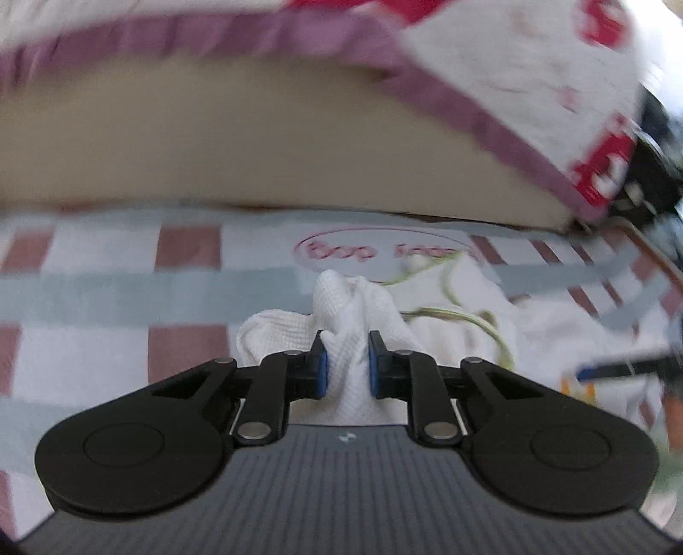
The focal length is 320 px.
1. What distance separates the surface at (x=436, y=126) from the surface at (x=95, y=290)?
around 43.3 cm
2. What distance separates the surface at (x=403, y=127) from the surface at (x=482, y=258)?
around 23.4 cm
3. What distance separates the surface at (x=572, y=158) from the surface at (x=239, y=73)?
around 58.3 cm
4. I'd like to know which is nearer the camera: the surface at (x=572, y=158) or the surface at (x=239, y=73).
the surface at (x=239, y=73)
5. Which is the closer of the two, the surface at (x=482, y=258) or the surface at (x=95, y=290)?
the surface at (x=95, y=290)
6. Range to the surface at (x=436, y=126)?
around 37.8 cm
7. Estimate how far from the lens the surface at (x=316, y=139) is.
around 35.3 cm
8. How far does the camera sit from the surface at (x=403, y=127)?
around 36.9 cm
